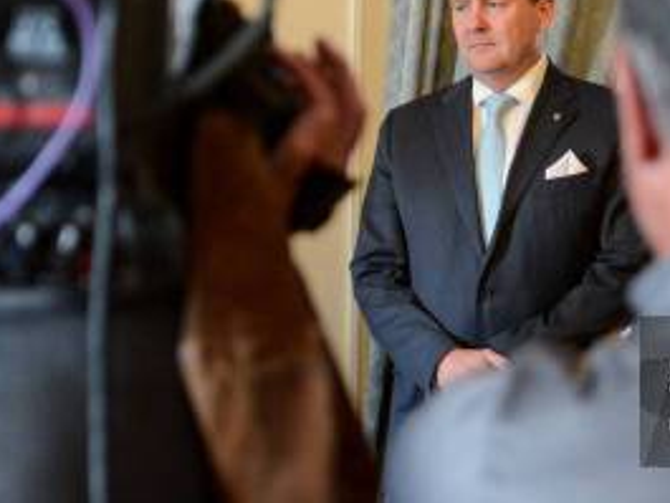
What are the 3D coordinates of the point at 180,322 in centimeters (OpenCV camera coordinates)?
(-11, 5, 139)

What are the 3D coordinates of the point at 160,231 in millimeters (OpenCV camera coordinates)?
(-115, -14, 1324)

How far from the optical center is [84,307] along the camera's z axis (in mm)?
1382

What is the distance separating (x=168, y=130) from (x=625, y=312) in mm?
2531

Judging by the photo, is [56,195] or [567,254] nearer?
[56,195]

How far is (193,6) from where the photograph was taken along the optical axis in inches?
54.4

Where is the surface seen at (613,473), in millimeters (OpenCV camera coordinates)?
(169, 136, 1194)

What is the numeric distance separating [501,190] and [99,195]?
2656mm

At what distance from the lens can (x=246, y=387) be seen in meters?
1.35

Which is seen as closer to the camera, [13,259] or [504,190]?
[13,259]

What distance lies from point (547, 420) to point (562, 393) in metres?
0.02

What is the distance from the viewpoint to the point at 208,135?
1379 mm

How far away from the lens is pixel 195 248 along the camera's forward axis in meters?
1.37

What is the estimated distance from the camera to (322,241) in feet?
15.0

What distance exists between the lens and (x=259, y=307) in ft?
4.48

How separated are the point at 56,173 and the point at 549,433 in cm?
36

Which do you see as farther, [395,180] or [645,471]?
[395,180]

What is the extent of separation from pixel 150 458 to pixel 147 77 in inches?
10.4

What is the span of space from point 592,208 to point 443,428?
259cm

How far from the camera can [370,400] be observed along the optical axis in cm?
451

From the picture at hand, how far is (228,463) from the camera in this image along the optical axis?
4.46 ft
